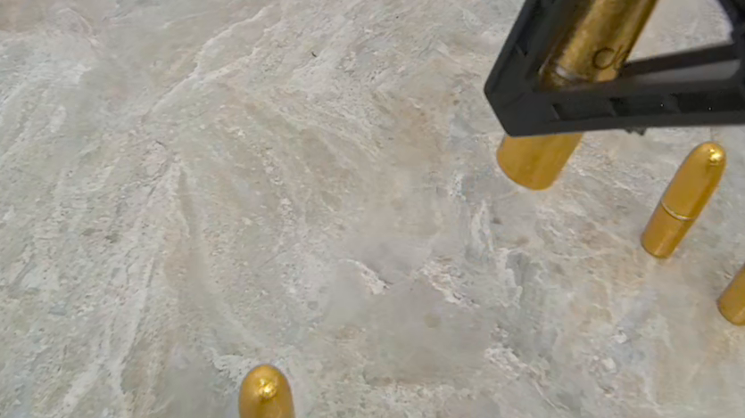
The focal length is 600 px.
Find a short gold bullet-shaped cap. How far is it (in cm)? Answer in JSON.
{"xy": [531, 156], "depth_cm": 15.5}
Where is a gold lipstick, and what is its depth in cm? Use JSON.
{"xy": [614, 15], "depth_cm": 12.8}
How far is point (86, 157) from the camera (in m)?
0.350
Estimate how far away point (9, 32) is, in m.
0.421
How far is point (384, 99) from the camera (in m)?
0.402
